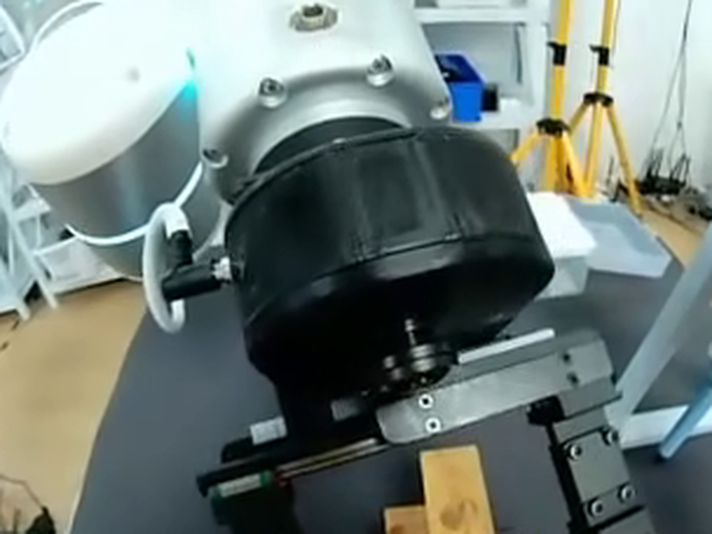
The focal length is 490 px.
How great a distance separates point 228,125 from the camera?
0.520 ft

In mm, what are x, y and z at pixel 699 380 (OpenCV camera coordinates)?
(322, 97, 377)

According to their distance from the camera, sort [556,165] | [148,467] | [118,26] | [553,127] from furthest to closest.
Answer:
1. [556,165]
2. [553,127]
3. [148,467]
4. [118,26]

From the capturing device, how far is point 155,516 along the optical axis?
362mm

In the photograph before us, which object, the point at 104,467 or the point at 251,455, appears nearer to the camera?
the point at 251,455

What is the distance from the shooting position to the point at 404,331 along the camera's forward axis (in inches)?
3.67

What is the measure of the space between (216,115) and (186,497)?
33.6 cm

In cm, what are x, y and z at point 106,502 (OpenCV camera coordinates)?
(-24.4, 19.6, 38.0)

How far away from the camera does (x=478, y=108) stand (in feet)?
5.487

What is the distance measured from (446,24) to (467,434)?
6.812 ft

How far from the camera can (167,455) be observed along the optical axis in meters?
0.414

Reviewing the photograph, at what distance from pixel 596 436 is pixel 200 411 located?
401 millimetres

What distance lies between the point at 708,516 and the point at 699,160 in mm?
2681

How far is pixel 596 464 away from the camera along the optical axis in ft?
0.437

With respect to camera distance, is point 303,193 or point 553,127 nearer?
point 303,193

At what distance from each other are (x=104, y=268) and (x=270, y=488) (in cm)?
229.0

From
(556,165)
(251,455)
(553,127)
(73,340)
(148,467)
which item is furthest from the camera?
(73,340)

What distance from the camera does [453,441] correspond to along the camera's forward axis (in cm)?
38.0

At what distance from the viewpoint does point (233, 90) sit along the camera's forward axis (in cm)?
15.6

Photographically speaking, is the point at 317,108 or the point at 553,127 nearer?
the point at 317,108

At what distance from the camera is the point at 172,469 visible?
0.401 meters

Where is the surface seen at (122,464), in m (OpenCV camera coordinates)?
(-0.234, 0.172, 0.413)

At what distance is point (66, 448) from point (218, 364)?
1.407 m
